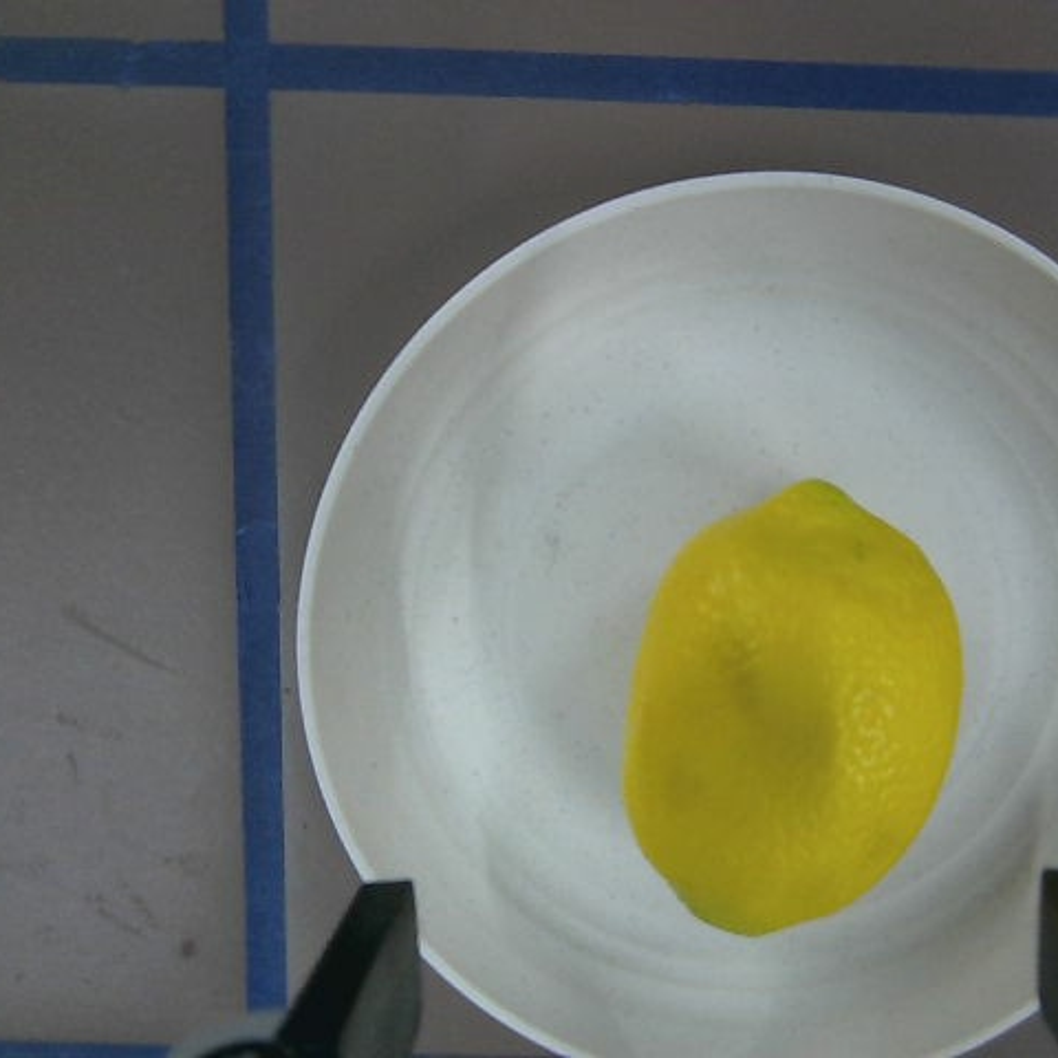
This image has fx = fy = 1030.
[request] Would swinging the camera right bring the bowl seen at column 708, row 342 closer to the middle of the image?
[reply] Yes.
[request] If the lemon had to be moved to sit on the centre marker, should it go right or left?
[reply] Left.
